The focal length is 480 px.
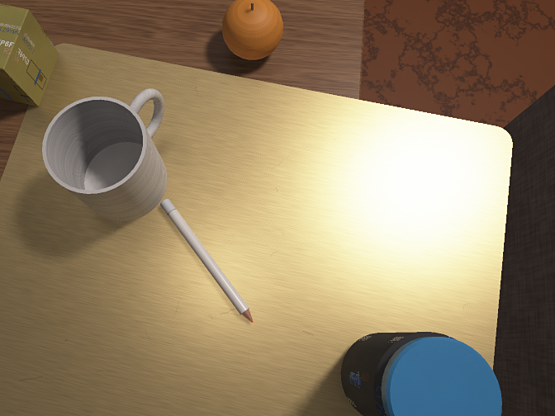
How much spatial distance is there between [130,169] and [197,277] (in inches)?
5.10

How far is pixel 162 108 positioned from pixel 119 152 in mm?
70

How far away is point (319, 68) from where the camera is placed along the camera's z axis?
0.519 meters

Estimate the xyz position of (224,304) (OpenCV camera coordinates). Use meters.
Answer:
(-0.051, 0.092, 0.448)

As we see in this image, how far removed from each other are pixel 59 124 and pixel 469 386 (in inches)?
14.33

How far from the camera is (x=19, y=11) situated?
0.436m

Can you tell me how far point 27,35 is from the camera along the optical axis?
444 millimetres

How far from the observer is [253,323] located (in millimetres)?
444

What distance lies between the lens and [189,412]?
0.422m

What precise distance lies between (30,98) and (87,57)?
0.077 metres

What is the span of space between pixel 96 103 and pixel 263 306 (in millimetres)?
236

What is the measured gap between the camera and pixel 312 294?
17.88 inches

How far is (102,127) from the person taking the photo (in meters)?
0.442

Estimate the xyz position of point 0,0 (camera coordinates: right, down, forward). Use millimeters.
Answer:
(-316, -237, 525)

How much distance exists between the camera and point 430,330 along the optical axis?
0.451m

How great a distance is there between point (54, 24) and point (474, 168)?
48.0cm

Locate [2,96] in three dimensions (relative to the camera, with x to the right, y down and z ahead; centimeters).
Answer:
(-29.0, -11.7, 48.6)

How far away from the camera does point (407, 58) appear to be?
47.86 inches
